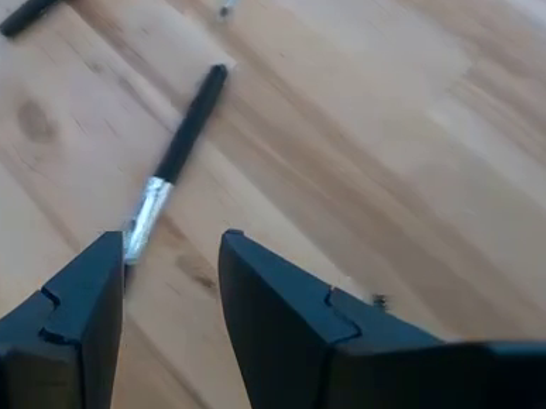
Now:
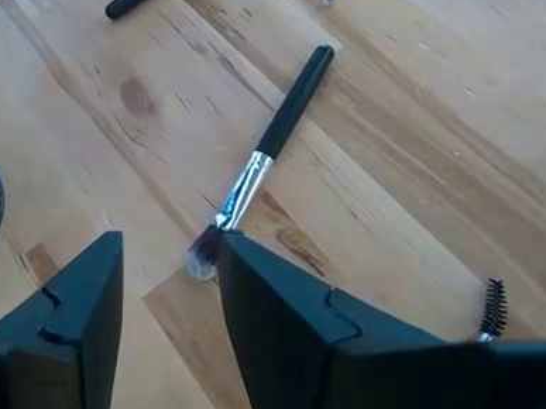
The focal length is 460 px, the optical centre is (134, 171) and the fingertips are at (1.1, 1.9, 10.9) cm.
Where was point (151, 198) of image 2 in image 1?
[52, 229]
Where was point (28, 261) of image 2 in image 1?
out of view
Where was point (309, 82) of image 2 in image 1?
[206, 102]
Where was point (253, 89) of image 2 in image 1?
[151, 110]
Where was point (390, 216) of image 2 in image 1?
[284, 236]
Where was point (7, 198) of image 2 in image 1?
out of view
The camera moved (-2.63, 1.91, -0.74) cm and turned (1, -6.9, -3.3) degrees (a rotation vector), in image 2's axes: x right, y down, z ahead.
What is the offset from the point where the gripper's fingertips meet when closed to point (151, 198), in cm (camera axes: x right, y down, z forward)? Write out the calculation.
In image 1: (52, 229)
Lens distortion: small
With the camera's turn undone = (52, 229) rotated by (-1, 6.9, 3.3) degrees = (105, 233)
Disparity in x = 105 − 151 = -46 px
Pixels from centre = 105 − 134 = -29 px
Depth = (focal length × move right − pixels from centre × move ahead) / disparity = (460 × (-2.63) − (-29) × (-0.74)) / (-46) = (-1209.8 − 21.46) / (-46) = -1231.26 / (-46) = 26.8 cm
Right of the camera = (x − centre x) × depth / focal length = (151 − 134) × 26.8 / 460 = 1.0 cm
Down from the camera = (y − centre y) × depth / focal length = (198 − 171) × 26.8 / 460 = 1.6 cm
From the fingertips = (right, down, depth) − fingertips = (1.0, 1.6, 26.8) − (1.1, 1.9, 10.9) = (-0.1, -0.3, 15.9) cm
Between the fingers? no
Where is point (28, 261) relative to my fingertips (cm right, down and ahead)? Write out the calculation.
In image 1: out of view, so can't triangulate
Estimated depth ≈ 27.1 cm
Right of the camera = (x − centre x) × depth / focal length = (28 − 134) × 27.1 / 460 = -6.2 cm
Down from the camera = (y − centre y) × depth / focal length = (261 − 171) × 27.1 / 460 = 5.3 cm
From the fingertips = (right, down, depth) − fingertips = (-6.2, 5.3, 27.1) − (1.1, 1.9, 10.9) = (-7.3, 3.4, 16.2) cm
Between the fingers? no
